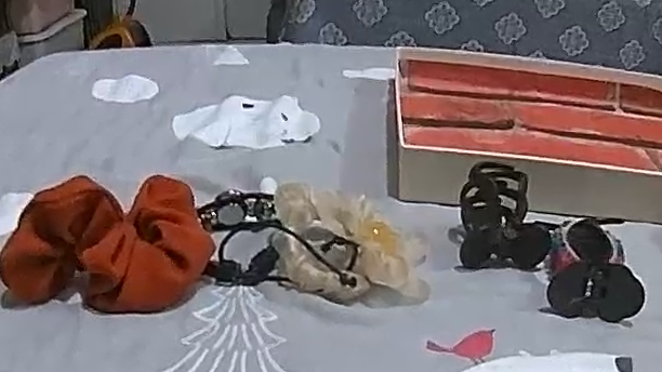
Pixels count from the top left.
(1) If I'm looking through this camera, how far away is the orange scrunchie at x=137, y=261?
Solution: Seen from the camera, the orange scrunchie at x=137, y=261 lies at a depth of 29.6 centimetres.
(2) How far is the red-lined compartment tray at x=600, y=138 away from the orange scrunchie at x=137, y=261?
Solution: The estimated distance from the orange scrunchie at x=137, y=261 to the red-lined compartment tray at x=600, y=138 is 37.9 centimetres.
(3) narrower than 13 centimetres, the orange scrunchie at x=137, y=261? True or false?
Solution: true
